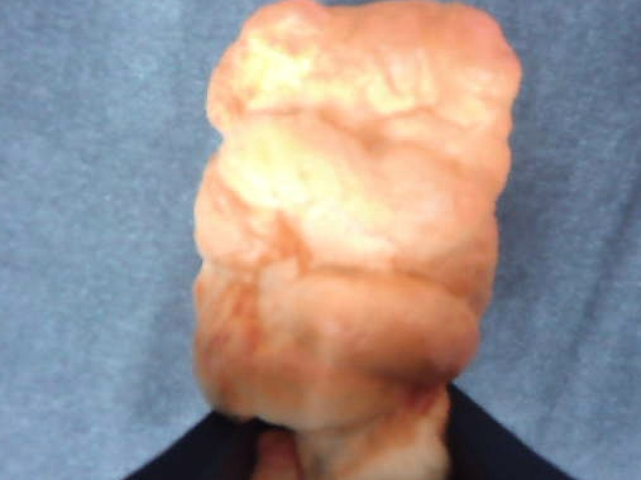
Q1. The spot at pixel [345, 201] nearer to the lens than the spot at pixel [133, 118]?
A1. Yep

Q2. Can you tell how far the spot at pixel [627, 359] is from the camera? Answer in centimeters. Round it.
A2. 13

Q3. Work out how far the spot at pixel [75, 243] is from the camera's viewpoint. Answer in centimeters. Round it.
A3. 14

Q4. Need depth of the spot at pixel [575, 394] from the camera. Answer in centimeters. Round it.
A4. 13

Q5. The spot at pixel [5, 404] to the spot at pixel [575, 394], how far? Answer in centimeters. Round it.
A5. 14

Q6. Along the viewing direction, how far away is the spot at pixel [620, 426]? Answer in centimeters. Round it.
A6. 13

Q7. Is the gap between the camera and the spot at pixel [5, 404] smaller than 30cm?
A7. Yep

